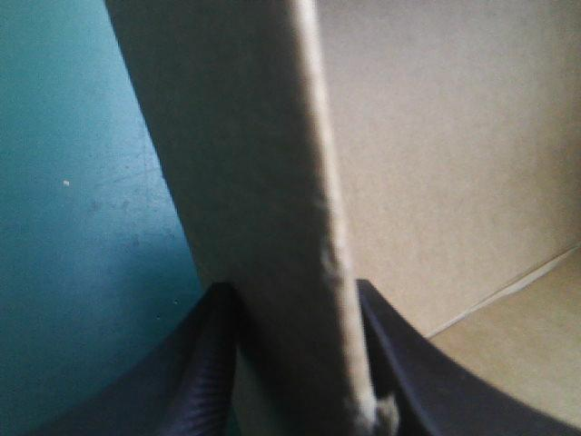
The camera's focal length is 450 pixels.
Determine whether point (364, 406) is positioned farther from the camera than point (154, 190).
no
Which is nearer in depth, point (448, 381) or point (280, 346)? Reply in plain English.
Closer: point (448, 381)
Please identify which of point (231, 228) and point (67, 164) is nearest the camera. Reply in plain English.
Point (231, 228) is the nearer one.
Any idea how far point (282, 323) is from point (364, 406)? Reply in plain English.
Best guess: 2.3 cm.
